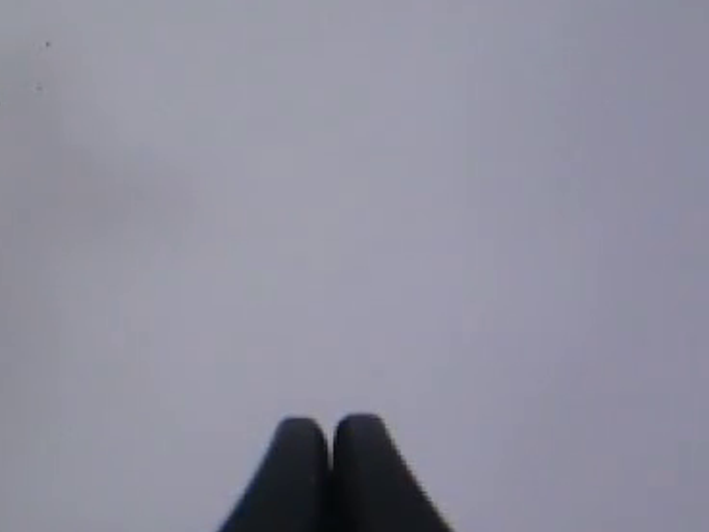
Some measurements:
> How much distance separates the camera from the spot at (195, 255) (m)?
Looks like 0.58 metres.
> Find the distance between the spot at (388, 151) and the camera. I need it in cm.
It's about 55 centimetres away.
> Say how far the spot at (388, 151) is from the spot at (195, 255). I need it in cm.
approx 13 centimetres
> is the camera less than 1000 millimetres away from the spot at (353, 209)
yes
